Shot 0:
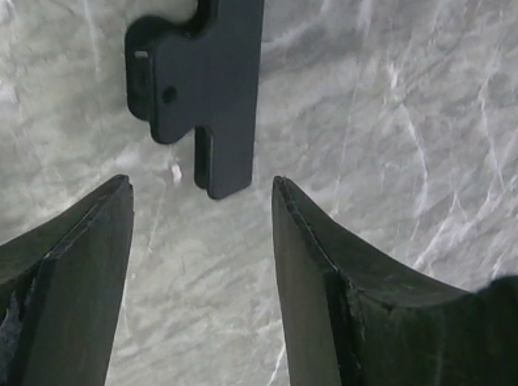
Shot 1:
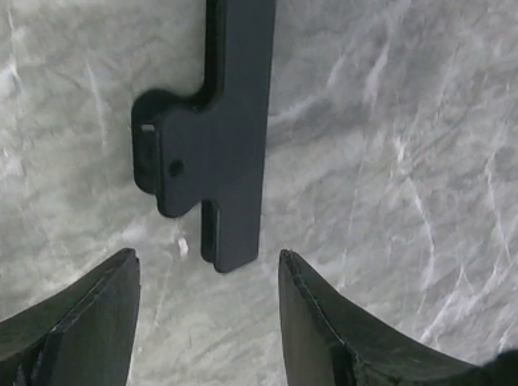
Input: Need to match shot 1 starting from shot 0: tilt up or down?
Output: Up.
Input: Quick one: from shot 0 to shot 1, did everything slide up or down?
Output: Down.
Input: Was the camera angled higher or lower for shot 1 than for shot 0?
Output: Higher.
